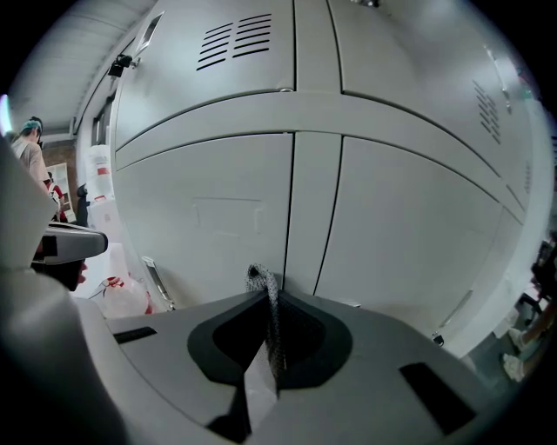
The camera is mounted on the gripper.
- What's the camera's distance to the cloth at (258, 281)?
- 0.112 m.
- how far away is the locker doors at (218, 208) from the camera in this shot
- 0.102 m.
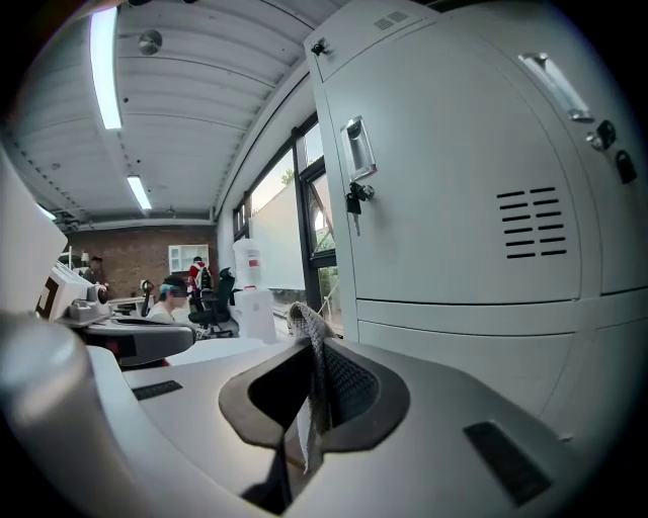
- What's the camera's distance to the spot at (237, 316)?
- 1.320 m.
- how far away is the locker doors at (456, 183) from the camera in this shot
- 0.113 m.
